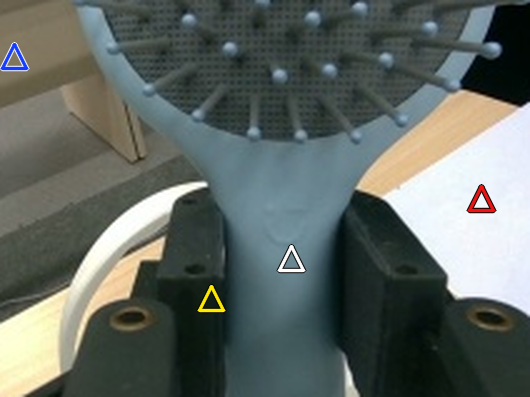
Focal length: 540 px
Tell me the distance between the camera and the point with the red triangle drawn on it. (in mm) About 399 millimetres.
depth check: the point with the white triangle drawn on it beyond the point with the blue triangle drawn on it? No.
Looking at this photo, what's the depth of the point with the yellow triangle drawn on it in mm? About 77 millimetres.
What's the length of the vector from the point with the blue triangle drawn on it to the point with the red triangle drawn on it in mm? About 1393 millimetres.
